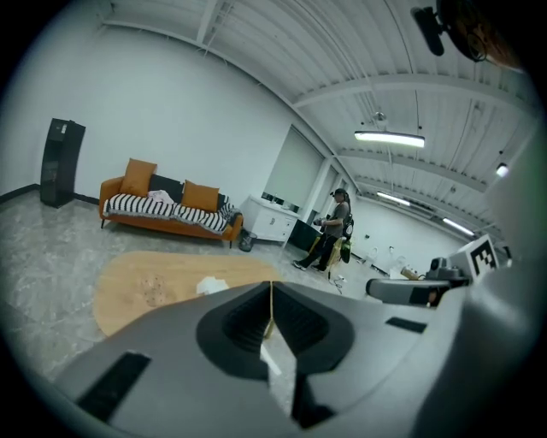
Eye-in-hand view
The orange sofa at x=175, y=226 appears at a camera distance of 4.0 ft.
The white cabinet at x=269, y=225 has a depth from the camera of 7.6 ft.
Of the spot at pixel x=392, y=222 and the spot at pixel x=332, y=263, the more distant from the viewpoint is the spot at pixel x=392, y=222.
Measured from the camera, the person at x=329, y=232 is 7.2 ft away.
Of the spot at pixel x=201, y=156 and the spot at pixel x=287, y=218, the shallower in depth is the spot at pixel x=201, y=156.
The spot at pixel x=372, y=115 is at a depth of 4.7 ft.
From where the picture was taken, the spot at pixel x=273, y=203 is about 8.9 ft away.
